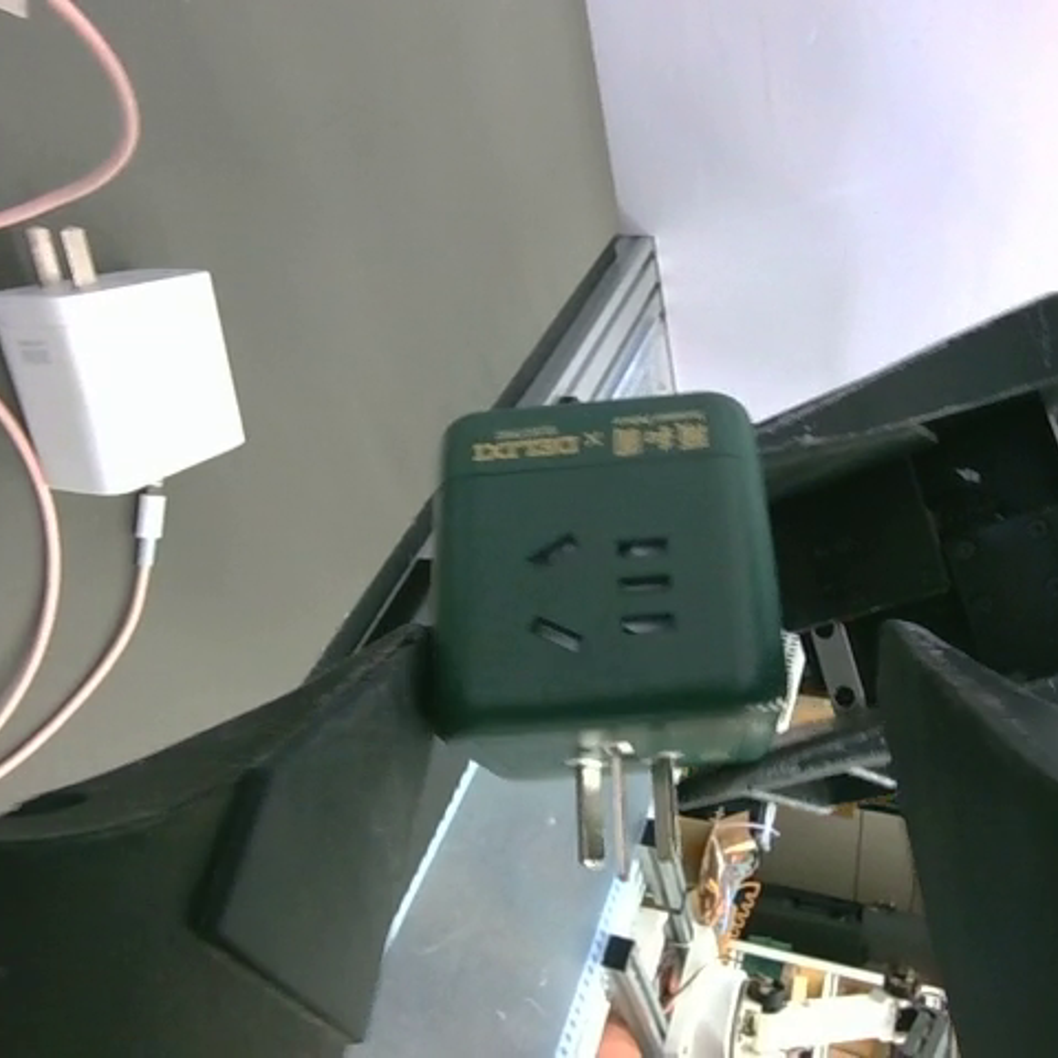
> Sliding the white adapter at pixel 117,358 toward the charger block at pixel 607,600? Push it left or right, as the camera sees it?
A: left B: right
B
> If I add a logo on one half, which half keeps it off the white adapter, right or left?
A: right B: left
A
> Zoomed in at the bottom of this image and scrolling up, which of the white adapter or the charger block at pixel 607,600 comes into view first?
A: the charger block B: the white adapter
A
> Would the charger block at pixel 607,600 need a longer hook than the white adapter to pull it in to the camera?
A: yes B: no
B
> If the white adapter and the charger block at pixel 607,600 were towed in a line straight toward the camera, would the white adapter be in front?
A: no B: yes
A
